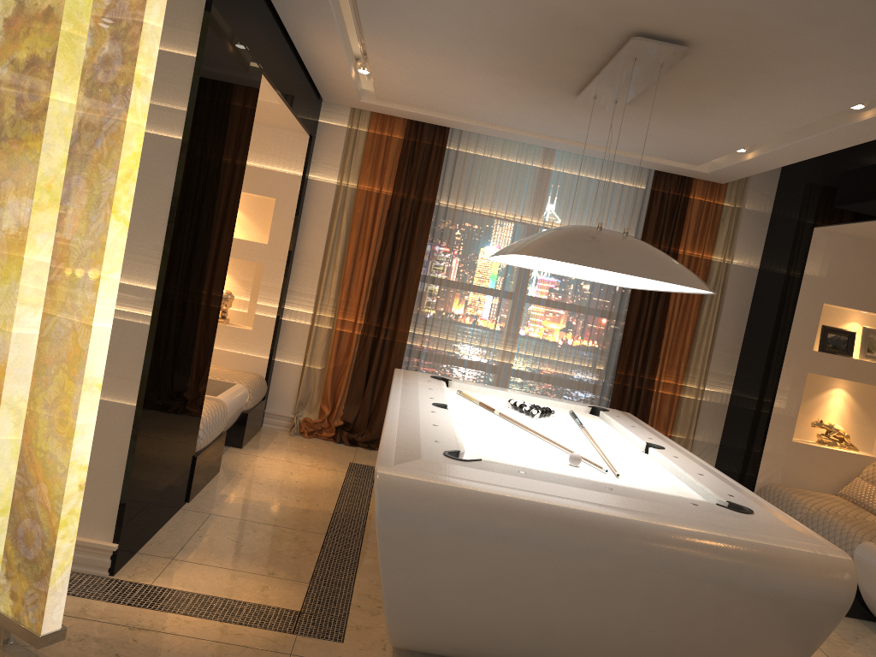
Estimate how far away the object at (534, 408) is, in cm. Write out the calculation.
Edges: (508, 402), (554, 412)
Actual span ≈ 28.0 cm
Apparent span = √((554 - 508)² + (412 - 402)²) = 47 px
Focal length ≈ 760 px
Distance = focal length · actual span / apparent span = 760 · 28.0 / 47 = 452.8 cm
